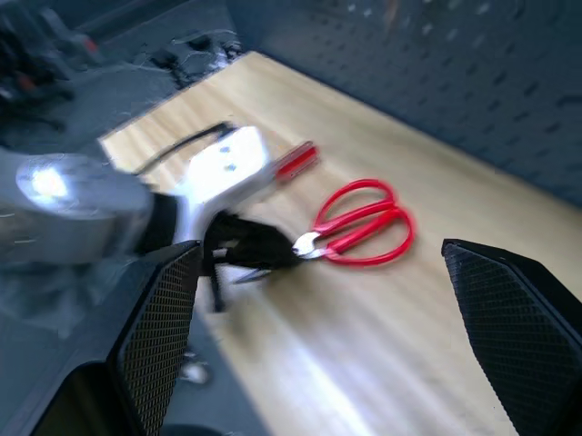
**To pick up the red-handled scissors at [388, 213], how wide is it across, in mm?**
Somewhere near 88 millimetres.

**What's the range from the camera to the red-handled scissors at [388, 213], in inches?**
It's 12.5 inches away.

